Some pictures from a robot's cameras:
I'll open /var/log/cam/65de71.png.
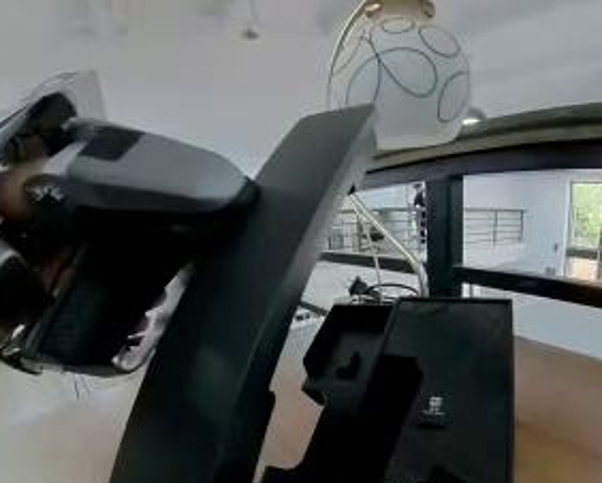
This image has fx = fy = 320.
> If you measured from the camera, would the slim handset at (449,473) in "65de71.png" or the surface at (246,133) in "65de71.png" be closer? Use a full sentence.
Between the slim handset at (449,473) in "65de71.png" and the surface at (246,133) in "65de71.png", the lens is nearest to the slim handset at (449,473) in "65de71.png".
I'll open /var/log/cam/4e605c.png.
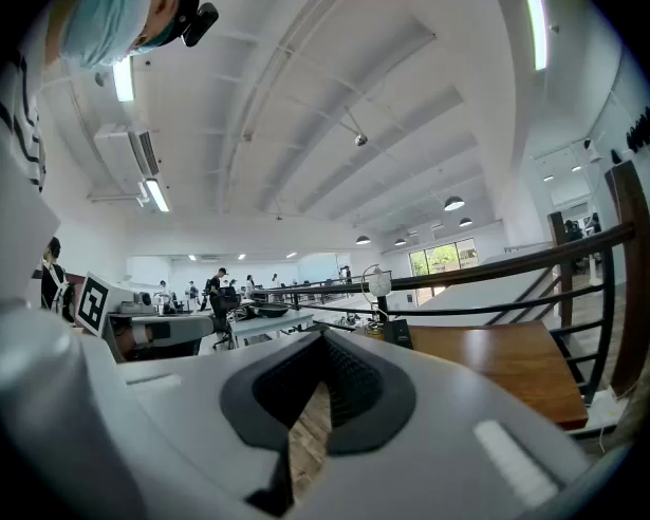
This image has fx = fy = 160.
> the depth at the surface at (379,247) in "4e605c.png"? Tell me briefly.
The surface at (379,247) in "4e605c.png" sits 730.5 centimeters from the camera.
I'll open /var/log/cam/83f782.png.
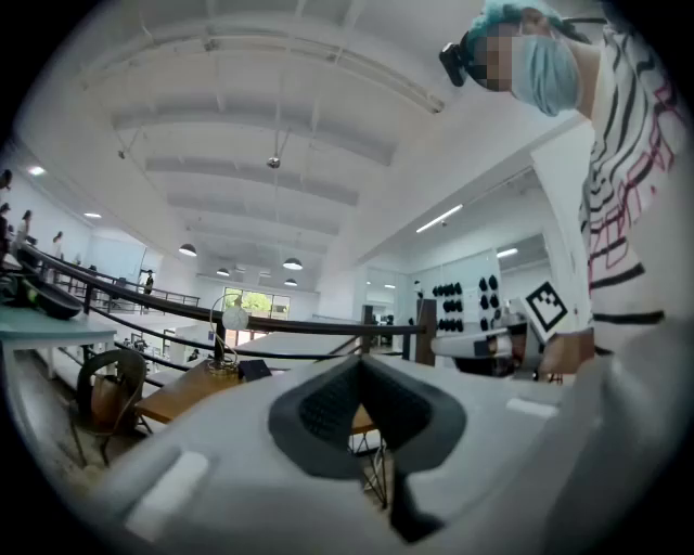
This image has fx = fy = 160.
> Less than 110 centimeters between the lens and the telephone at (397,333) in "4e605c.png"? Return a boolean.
true
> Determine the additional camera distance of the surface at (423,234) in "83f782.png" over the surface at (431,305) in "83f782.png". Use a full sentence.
Along the optical axis, the surface at (423,234) in "83f782.png" is offset behind the surface at (431,305) in "83f782.png" by 257.9 centimeters.
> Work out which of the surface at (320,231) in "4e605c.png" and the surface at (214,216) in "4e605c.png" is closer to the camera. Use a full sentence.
Depth-wise, of the surface at (320,231) in "4e605c.png" and the surface at (214,216) in "4e605c.png", the nearer is the surface at (214,216) in "4e605c.png".
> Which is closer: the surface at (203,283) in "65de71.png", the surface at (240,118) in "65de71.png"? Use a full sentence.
Between the surface at (203,283) in "65de71.png" and the surface at (240,118) in "65de71.png", the one that comes first in depth is the surface at (203,283) in "65de71.png".
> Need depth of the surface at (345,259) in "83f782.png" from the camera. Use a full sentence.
The distance from the camera to the surface at (345,259) in "83f782.png" is 425.0 centimeters.
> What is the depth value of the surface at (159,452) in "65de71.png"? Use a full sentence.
The image puts the surface at (159,452) in "65de71.png" at a depth of 10.3 centimeters.
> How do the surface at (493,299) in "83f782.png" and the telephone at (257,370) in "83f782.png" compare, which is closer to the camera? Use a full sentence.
In the comparison between the surface at (493,299) in "83f782.png" and the telephone at (257,370) in "83f782.png", the closer to the camera is the telephone at (257,370) in "83f782.png".
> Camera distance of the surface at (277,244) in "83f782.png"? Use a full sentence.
Seen from the camera, the surface at (277,244) in "83f782.png" lies at a depth of 581.5 centimeters.
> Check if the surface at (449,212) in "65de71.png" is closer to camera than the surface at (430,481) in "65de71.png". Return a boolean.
false
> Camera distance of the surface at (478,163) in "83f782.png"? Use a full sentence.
The distance from the camera to the surface at (478,163) in "83f782.png" is 104.1 centimeters.
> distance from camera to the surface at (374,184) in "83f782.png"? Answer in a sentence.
The distance from the camera to the surface at (374,184) in "83f782.png" comes out to 322.6 centimeters.
